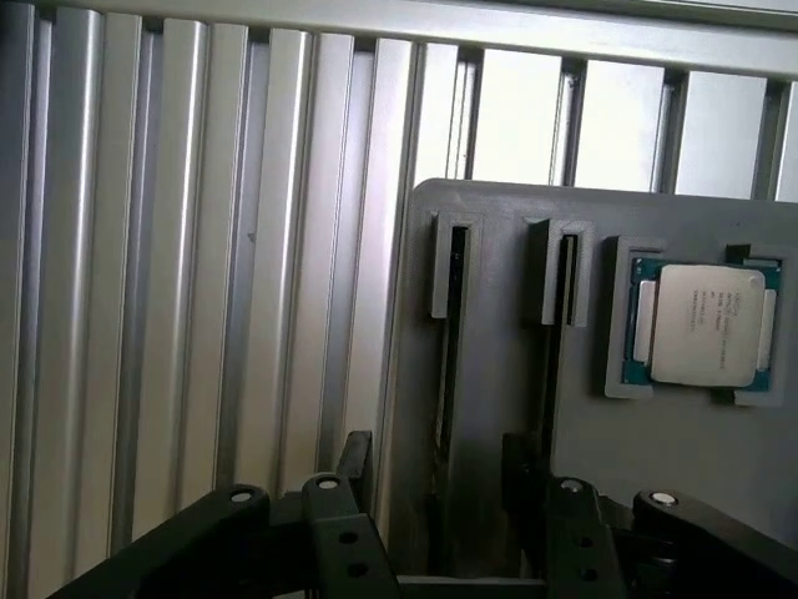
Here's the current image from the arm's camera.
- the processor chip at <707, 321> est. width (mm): 37
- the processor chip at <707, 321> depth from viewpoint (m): 0.170
